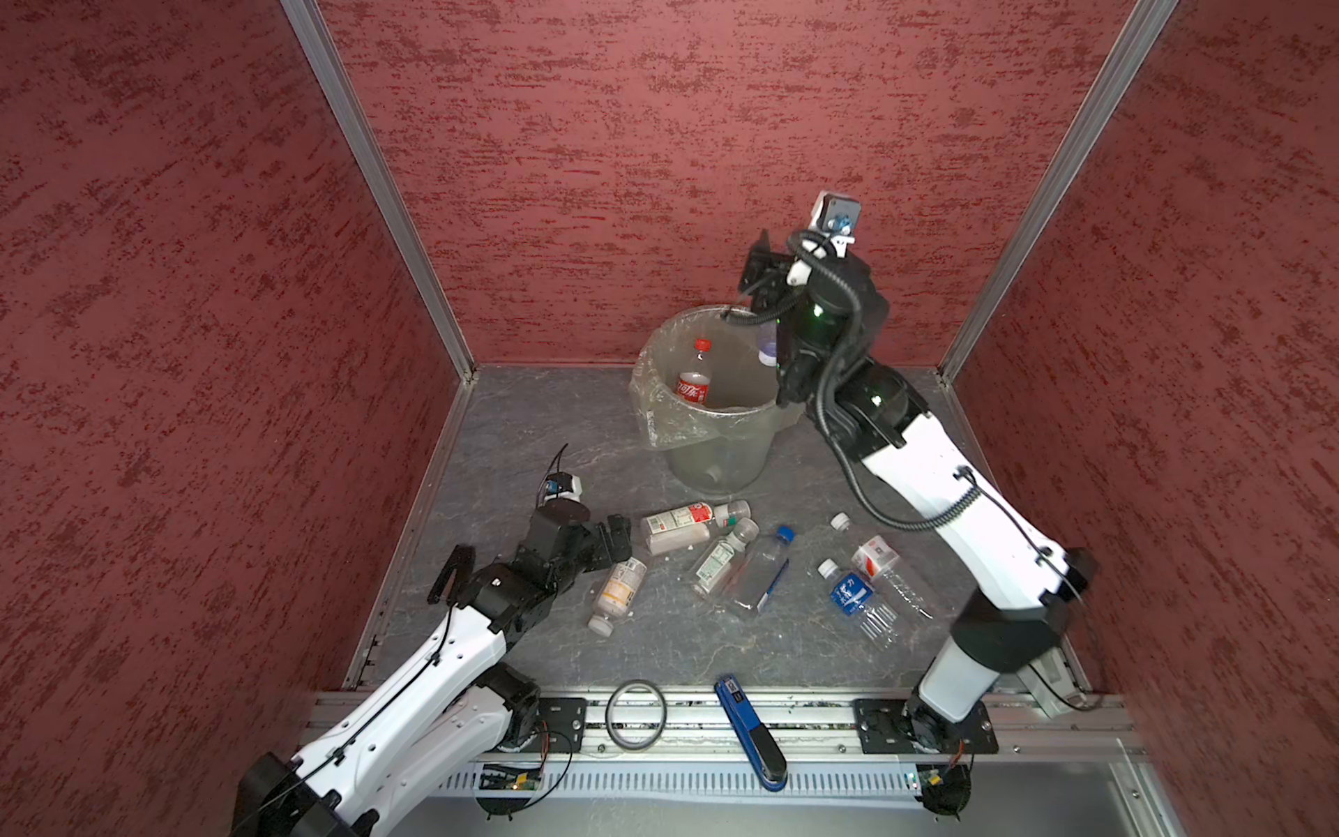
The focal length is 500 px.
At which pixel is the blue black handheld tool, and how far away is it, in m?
(766, 754), 0.717 m
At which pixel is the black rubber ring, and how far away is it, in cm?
(630, 682), 79.8 cm
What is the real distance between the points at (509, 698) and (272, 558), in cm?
38.2
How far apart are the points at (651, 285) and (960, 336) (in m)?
0.727
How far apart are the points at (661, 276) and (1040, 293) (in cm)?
73.8
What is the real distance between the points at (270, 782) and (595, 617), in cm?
46.2
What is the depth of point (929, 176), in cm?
89.9
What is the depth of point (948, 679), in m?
0.598
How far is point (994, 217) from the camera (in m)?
0.968
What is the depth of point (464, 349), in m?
1.223
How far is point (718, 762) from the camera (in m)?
0.733
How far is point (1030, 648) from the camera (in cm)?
44.1
